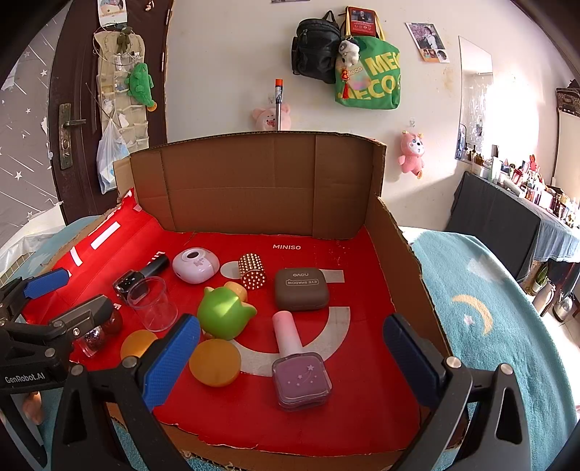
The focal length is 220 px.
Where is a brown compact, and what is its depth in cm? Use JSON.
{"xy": [301, 288], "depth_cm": 19.4}
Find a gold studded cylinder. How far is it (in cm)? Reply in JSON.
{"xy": [252, 274], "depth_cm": 21.3}
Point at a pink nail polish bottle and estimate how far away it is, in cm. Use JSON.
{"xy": [303, 383], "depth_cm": 11.9}
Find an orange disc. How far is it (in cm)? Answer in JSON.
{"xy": [214, 362], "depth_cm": 13.0}
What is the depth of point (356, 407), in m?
0.117
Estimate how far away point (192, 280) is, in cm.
20.6
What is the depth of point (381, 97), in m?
0.774
